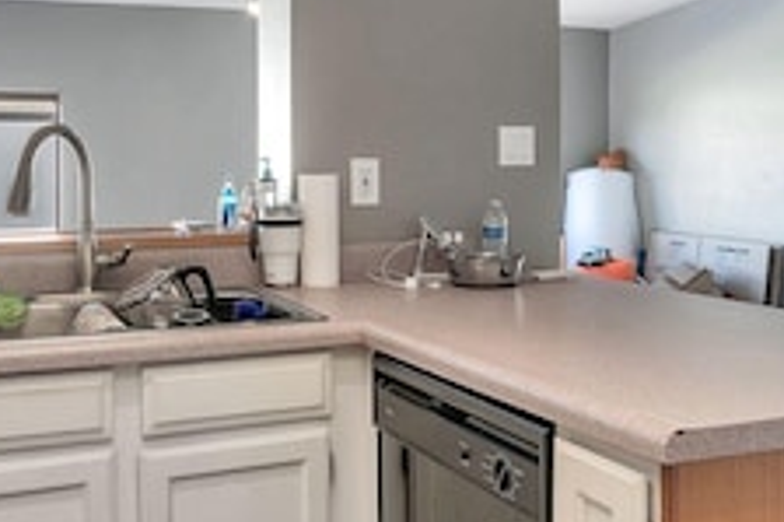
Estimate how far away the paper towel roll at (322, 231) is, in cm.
237.9
